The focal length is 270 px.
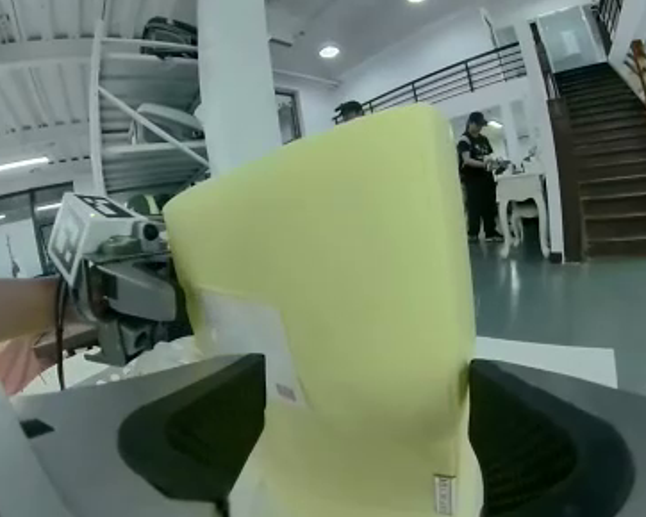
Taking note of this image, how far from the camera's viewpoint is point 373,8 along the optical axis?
4.565 metres

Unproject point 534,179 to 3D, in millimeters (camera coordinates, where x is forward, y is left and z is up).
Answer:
(1783, -1760, 641)

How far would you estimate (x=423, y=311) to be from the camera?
0.278 feet

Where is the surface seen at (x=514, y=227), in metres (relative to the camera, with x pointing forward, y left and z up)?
(2.281, -1.909, 0.281)

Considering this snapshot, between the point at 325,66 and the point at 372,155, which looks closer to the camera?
the point at 372,155

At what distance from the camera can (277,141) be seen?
1.059 meters

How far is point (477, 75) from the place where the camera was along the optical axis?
14.647ft

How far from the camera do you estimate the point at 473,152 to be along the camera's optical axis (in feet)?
8.296

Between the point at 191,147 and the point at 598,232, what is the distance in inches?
114.06

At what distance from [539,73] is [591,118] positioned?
1942 millimetres

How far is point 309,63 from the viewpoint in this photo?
639.6 cm

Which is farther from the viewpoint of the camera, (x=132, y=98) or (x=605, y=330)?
(x=132, y=98)

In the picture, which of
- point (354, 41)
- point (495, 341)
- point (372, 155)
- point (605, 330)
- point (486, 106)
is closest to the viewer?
point (372, 155)

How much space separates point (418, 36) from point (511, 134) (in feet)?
11.366

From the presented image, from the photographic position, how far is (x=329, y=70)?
22.445ft

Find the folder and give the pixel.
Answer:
(347, 282)

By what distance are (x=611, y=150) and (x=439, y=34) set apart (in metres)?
5.166

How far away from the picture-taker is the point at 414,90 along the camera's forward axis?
5.644 meters
